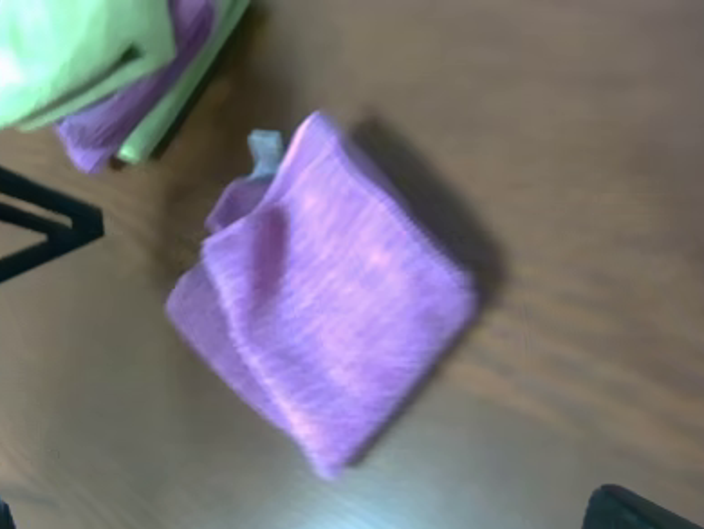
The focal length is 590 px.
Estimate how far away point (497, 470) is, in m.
0.281
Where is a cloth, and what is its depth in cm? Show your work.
Pixel: (320, 307)
Endpoints: (230, 383), (405, 208)
Size in the image = √((405 - 230)² + (383 - 208)²) = 247 px
True size ≈ 13.9 cm
Depth = focal length × true size / size in the image = 590 × 13.9 / 247 = 33.2 cm
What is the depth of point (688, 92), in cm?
27.8
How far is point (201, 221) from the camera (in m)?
0.404
